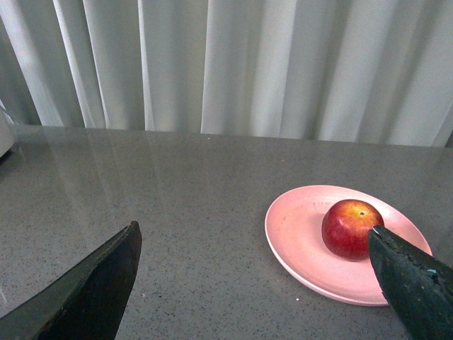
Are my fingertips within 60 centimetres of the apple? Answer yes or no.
yes
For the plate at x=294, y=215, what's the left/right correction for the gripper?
Best guess: 10.3 centimetres to the right.
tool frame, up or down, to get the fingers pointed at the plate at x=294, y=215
Shift down.
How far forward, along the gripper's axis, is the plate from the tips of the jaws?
Estimated 28.7 centimetres.
